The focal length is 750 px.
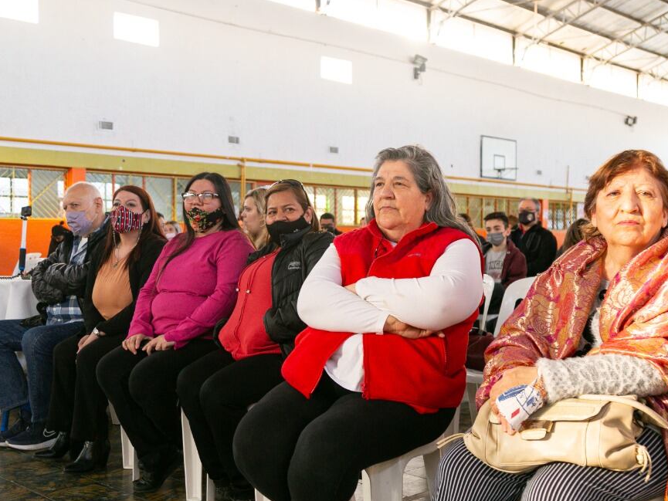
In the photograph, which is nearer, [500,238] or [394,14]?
[500,238]

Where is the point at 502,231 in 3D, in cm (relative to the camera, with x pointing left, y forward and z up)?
(-136, 616, 15)

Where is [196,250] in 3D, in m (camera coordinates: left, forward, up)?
(0.55, 2.98, 0.00)

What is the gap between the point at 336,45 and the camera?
12.9 m

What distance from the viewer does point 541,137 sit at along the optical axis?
54.8 ft

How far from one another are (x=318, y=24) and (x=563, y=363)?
11.8 meters

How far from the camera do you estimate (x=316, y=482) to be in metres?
1.69

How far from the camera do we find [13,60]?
31.3ft

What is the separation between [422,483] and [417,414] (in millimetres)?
1255

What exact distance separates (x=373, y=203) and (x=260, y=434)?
711mm

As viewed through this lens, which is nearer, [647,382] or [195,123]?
[647,382]

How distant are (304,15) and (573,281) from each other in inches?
451

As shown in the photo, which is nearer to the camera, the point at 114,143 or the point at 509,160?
the point at 114,143

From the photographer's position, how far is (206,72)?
11359 millimetres

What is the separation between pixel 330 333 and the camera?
6.36ft

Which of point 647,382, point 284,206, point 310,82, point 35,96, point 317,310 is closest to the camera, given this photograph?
point 647,382

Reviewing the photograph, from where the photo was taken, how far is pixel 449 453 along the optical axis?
5.36 ft

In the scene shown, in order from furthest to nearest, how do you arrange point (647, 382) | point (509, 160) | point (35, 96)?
point (509, 160), point (35, 96), point (647, 382)

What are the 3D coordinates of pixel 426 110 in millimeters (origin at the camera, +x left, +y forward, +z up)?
(-1736, 14296, 2619)

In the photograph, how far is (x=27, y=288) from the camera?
379 cm

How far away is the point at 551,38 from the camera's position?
54.3 feet

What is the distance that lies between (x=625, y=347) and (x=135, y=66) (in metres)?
10.1

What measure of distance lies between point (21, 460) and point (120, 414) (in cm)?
72
